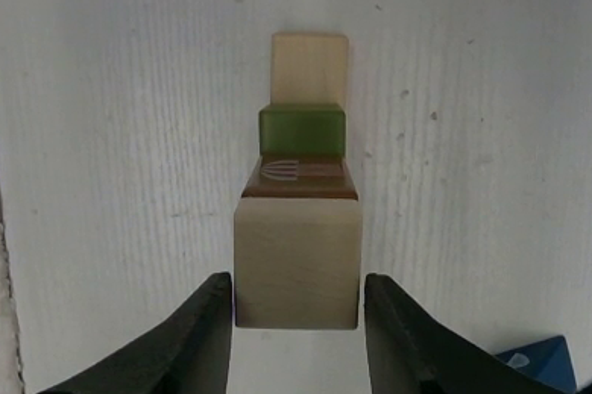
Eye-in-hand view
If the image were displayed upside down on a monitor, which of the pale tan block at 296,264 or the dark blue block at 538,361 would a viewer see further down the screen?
the pale tan block
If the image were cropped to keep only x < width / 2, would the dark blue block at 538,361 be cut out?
yes
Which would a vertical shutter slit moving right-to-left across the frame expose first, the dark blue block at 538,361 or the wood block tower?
the dark blue block
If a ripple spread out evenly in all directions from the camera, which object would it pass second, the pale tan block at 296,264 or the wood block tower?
the wood block tower
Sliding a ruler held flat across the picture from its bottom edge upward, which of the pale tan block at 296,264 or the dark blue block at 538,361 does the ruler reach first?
the dark blue block
